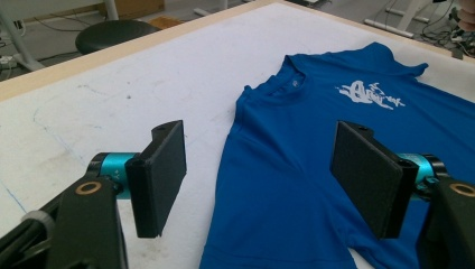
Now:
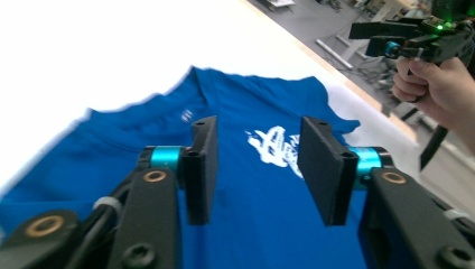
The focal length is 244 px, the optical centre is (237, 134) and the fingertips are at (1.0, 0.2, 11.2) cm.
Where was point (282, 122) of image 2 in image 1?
[360, 77]
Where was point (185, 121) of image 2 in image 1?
[296, 86]
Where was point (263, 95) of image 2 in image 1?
[339, 63]
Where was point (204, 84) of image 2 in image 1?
[297, 64]
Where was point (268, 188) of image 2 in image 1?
[363, 116]
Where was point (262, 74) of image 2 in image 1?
[334, 50]
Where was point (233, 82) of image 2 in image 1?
[315, 59]
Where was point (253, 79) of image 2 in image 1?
[328, 54]
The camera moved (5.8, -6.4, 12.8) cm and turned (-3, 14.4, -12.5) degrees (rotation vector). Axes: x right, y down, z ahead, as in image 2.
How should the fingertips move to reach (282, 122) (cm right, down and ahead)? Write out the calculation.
Same point in image 1: (360, 77)
Lens distortion: small
With the camera's turn undone = (360, 77) rotated by (3, -14.4, 12.5) degrees = (301, 89)
Disparity in y = 89 - 122 = -33 px
Pixels from centre = 89 - 134 = -45 px
Depth = (focal length * move down - pixels from centre * move ahead) / disparity = (244 * (-6.4) - (-45) * 12.8) / (-33) = (-1561.6 - (-576)) / (-33) = -985.6 / (-33) = 29.9 cm
Right of the camera = (x - centre x) * depth / focal length = (282 - 237) * 29.9 / 244 = 5.5 cm
Down from the camera = (y - centre y) * depth / focal length = (122 - 134) * 29.9 / 244 = -1.5 cm
From the fingertips = (right, down, depth) - fingertips = (5.5, -1.5, 29.9) - (1.0, 0.2, 11.2) = (4.5, -1.7, 18.7) cm
Between the fingers? no
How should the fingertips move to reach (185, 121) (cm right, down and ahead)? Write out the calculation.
Same point in image 1: (296, 86)
Lens distortion: small
With the camera's turn undone = (296, 86) rotated by (3, -14.4, 12.5) degrees = (244, 82)
Disparity in x = 244 - 185 = 59 px
Pixels from centre = 244 - 237 = 7 px
Depth = (focal length * move right - pixels from centre * move ahead) / disparity = (244 * 5.8 - 7 * 12.8) / 59 = (1415.2 - 89.6) / 59 = 1325.6 / 59 = 22.5 cm
Right of the camera = (x - centre x) * depth / focal length = (185 - 237) * 22.5 / 244 = -4.8 cm
Down from the camera = (y - centre y) * depth / focal length = (121 - 134) * 22.5 / 244 = -1.2 cm
From the fingertips = (right, down, depth) - fingertips = (-4.8, -1.2, 22.5) - (1.0, 0.2, 11.2) = (-5.8, -1.4, 11.3) cm
Between the fingers? no
